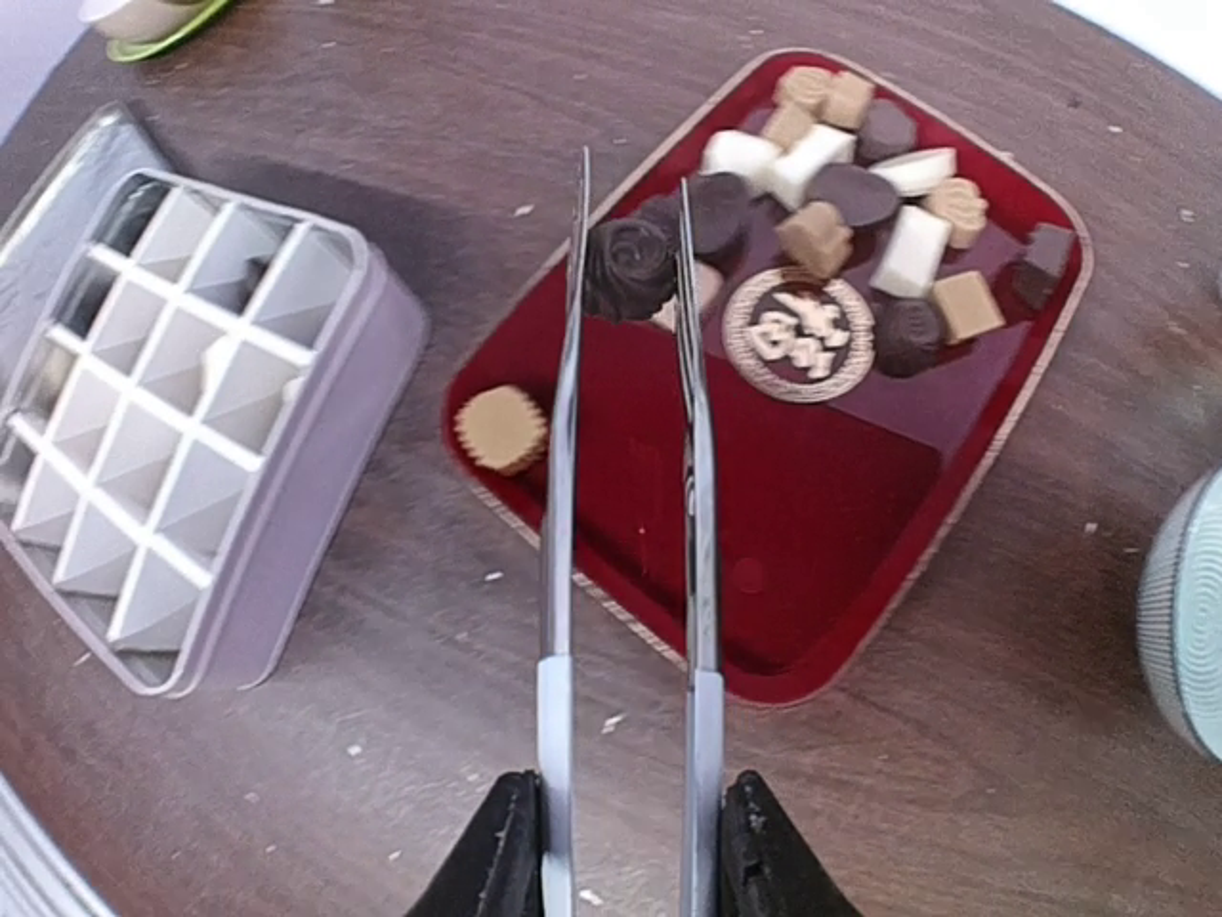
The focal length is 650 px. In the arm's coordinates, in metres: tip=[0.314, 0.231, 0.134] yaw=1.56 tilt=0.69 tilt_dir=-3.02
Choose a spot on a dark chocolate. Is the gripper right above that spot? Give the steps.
Dark chocolate: pixel (863, 195)
Going straight down, the gripper lands at: (670, 707)
Error right in the picture ≈ 0.083 m
Error up in the picture ≈ 0.182 m
Picture right, in the arm's axes = (cos(yaw), sin(yaw)) = (cos(1.56), sin(1.56)) = (0.011, 1.000)
Picture up, in the arm's axes = (-sin(yaw), cos(yaw)) = (-1.000, 0.011)
Move = error right × picture right + error up × picture up = 0.083 × (0.011, 1.000) + 0.182 × (-1.000, 0.011) = (-0.181, 0.085) m
New position = tip + move = (0.314, 0.231) + (-0.181, 0.085) = (0.133, 0.316) m
Distance to move = √((-0.181)² + 0.085²) = 0.200 m
Lined up (within 0.02 m)? 0.200 ≥ 0.02, so no
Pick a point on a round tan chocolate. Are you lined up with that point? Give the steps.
Round tan chocolate: pixel (795, 333)
Going straight down, the gripper lands at: (670, 707)
Error right in the picture ≈ 0.052 m
Error up in the picture ≈ 0.133 m
Picture right, in the arm's axes = (cos(yaw), sin(yaw)) = (cos(1.56), sin(1.56)) = (0.011, 1.000)
Picture up, in the arm's axes = (-sin(yaw), cos(yaw)) = (-1.000, 0.011)
Move = error right × picture right + error up × picture up = 0.052 × (0.011, 1.000) + 0.133 × (-1.000, 0.011) = (-0.132, 0.053) m
New position = tip + move = (0.314, 0.231) + (-0.132, 0.053) = (0.182, 0.284) m
Distance to move = √((-0.132)² + 0.053²) = 0.142 m
Lined up (within 0.02 m)? 0.142 ≥ 0.02, so no
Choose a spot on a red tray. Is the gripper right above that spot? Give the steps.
Red tray: pixel (842, 491)
Going straight down, the gripper lands at: (670, 707)
Error right in the picture ≈ 0.063 m
Error up in the picture ≈ 0.073 m
Picture right, in the arm's axes = (cos(yaw), sin(yaw)) = (cos(1.56), sin(1.56)) = (0.011, 1.000)
Picture up, in the arm's axes = (-sin(yaw), cos(yaw)) = (-1.000, 0.011)
Move = error right × picture right + error up × picture up = 0.063 × (0.011, 1.000) + 0.073 × (-1.000, 0.011) = (-0.072, 0.064) m
New position = tip + move = (0.314, 0.231) + (-0.072, 0.064) = (0.242, 0.295) m
Distance to move = √((-0.072)² + 0.064²) = 0.096 m
Lined up (within 0.02 m)? 0.096 ≥ 0.02, so no
